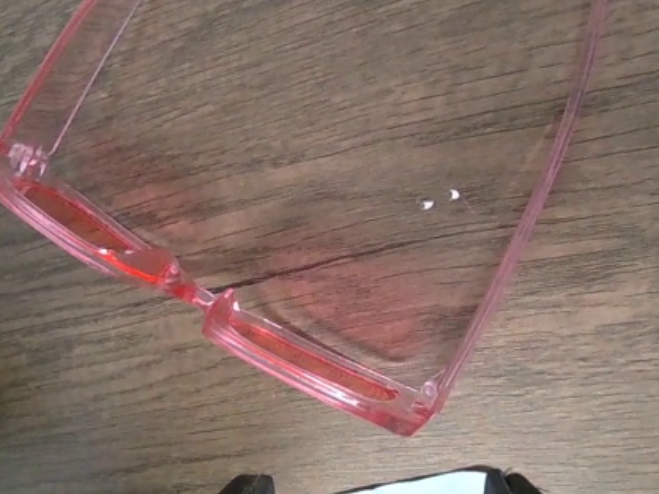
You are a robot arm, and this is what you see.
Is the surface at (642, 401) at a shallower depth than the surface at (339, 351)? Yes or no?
Yes
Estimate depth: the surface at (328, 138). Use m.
0.180 m
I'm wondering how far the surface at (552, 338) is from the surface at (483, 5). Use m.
0.090 m
